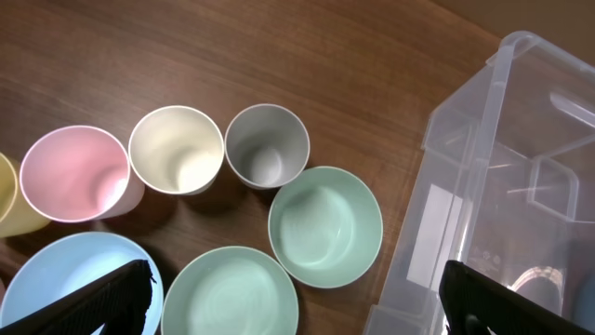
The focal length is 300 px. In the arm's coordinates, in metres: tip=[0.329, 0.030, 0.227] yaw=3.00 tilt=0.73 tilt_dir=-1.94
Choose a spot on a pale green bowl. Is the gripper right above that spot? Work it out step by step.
Pale green bowl: at (232, 297)
Where the gripper would land: (255, 255)
Error right in the image: about -0.018 m
Error up in the image: about -0.042 m
Image right, in the arm's axes = (cos(yaw), sin(yaw)) = (cos(3.00), sin(3.00)) = (-0.990, 0.141)
Image up, in the arm's axes = (-sin(yaw), cos(yaw)) = (-0.141, -0.990)
Move = error right * image right + error up * image up = -0.018 * (-0.990, 0.141) + (-0.042) * (-0.141, -0.990) = (0.024, 0.039) m
New position = tip + move = (0.329, 0.030) + (0.024, 0.039) = (0.353, 0.069) m
Distance to move = sqrt(0.024^2 + 0.039^2) = 0.046 m
Lined up (within 0.02 m)? 0.046 >= 0.02, so no
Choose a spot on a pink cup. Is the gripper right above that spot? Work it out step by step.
Pink cup: at (81, 185)
Where the gripper would land: (255, 255)
Error right in the image: about -0.168 m
Error up in the image: about 0.064 m
Image right, in the arm's axes = (cos(yaw), sin(yaw)) = (cos(3.00), sin(3.00)) = (-0.990, 0.141)
Image up, in the arm's axes = (-sin(yaw), cos(yaw)) = (-0.141, -0.990)
Move = error right * image right + error up * image up = -0.168 * (-0.990, 0.141) + 0.064 * (-0.141, -0.990) = (0.157, -0.087) m
New position = tip + move = (0.329, 0.030) + (0.157, -0.087) = (0.486, -0.057) m
Distance to move = sqrt(0.157^2 + (-0.087)^2) = 0.179 m
Lined up (within 0.02 m)? 0.179 >= 0.02, so no
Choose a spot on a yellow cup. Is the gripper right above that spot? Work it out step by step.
Yellow cup: at (21, 220)
Where the gripper would land: (255, 255)
Error right in the image: about -0.186 m
Error up in the image: about 0.027 m
Image right, in the arm's axes = (cos(yaw), sin(yaw)) = (cos(3.00), sin(3.00)) = (-0.990, 0.141)
Image up, in the arm's axes = (-sin(yaw), cos(yaw)) = (-0.141, -0.990)
Move = error right * image right + error up * image up = -0.186 * (-0.990, 0.141) + 0.027 * (-0.141, -0.990) = (0.180, -0.053) m
New position = tip + move = (0.329, 0.030) + (0.180, -0.053) = (0.509, -0.023) m
Distance to move = sqrt(0.180^2 + (-0.053)^2) = 0.188 m
Lined up (within 0.02 m)? 0.188 >= 0.02, so no
